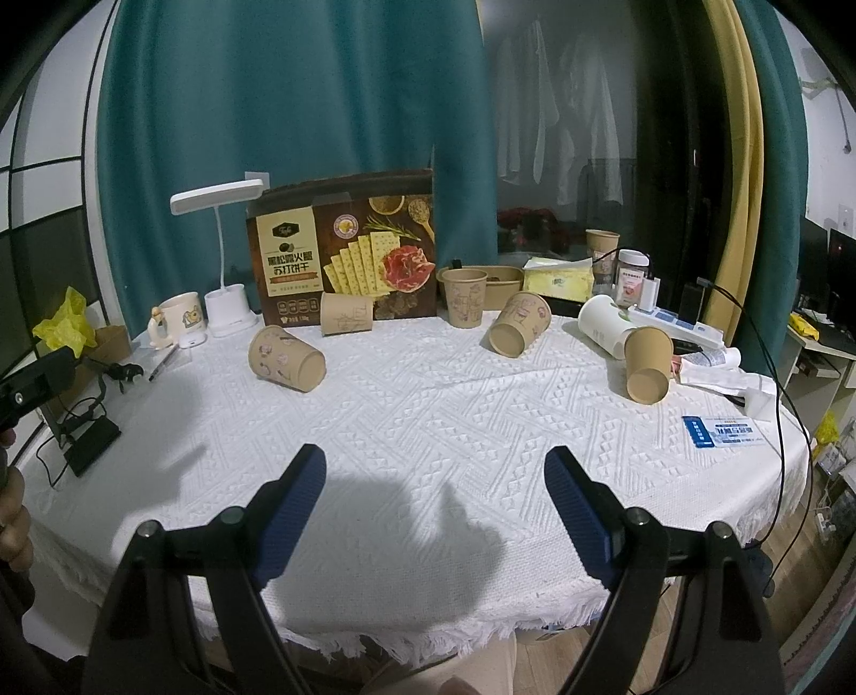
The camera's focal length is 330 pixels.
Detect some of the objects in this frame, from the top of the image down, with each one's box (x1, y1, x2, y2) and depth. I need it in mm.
cracker cardboard box: [247, 170, 437, 327], 501 mm
white desk lamp: [170, 179, 265, 337], 566 mm
brown paper cup: [586, 229, 620, 275], 564 mm
plastic jar: [615, 249, 649, 307], 527 mm
yellow tissue pack: [523, 257, 594, 302], 509 mm
brown paper cup: [442, 268, 488, 328], 488 mm
brown paper cup: [488, 291, 552, 358], 423 mm
white ceramic mug: [147, 292, 207, 350], 508 mm
brown paper cup: [320, 293, 373, 336], 496 mm
white paper cup: [578, 295, 636, 359], 417 mm
white power strip: [627, 306, 724, 350], 396 mm
brown paper cup: [248, 326, 326, 392], 364 mm
brown paper cup: [624, 327, 673, 405], 319 mm

